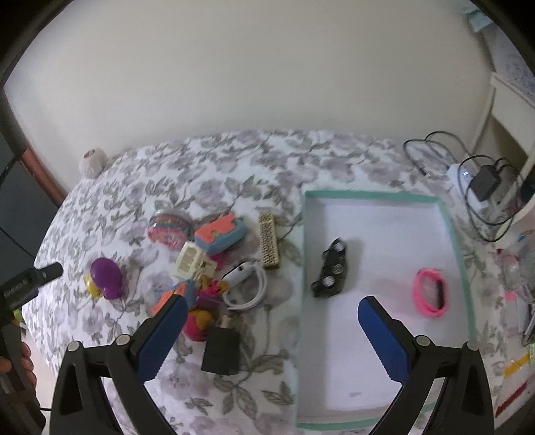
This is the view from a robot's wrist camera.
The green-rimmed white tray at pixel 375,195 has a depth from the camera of 274 millimeters.
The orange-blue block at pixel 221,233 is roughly 44 millimeters across.
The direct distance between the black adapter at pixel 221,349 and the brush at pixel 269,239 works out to 149 millimeters.
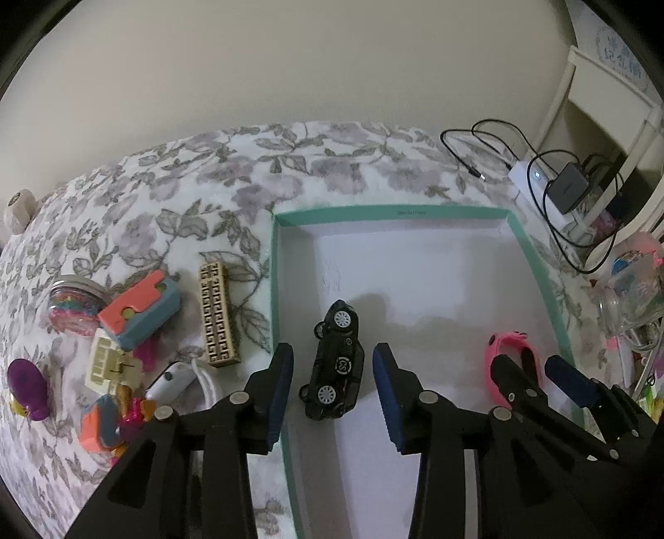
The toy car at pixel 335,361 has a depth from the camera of 138 millimeters.
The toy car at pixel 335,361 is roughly 29 millimeters across.
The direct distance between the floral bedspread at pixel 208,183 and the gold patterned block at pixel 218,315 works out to 176 millimeters.
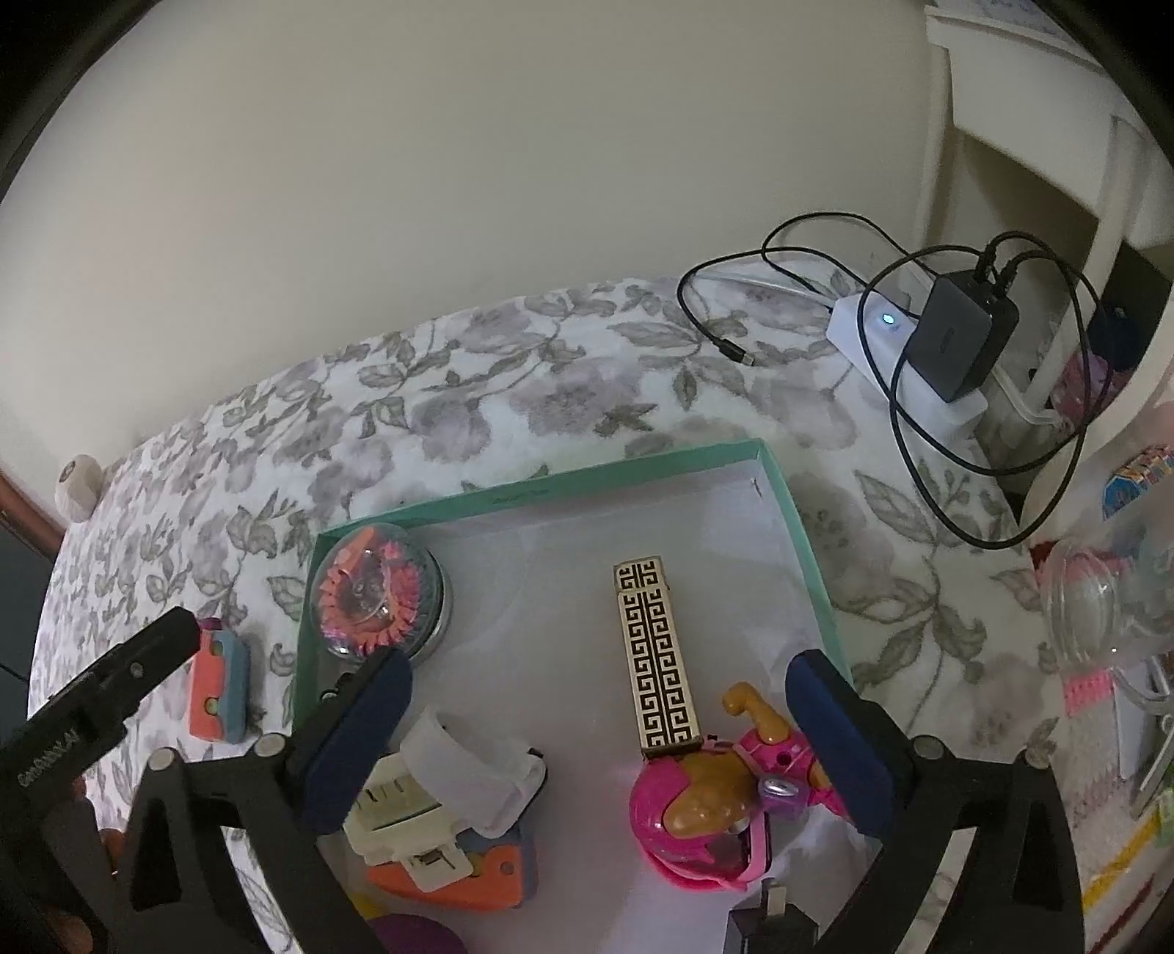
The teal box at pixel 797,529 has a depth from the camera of 173 millimeters.
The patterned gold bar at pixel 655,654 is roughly 19 millimeters across.
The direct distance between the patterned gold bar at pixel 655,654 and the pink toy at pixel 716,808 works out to 63 millimeters.
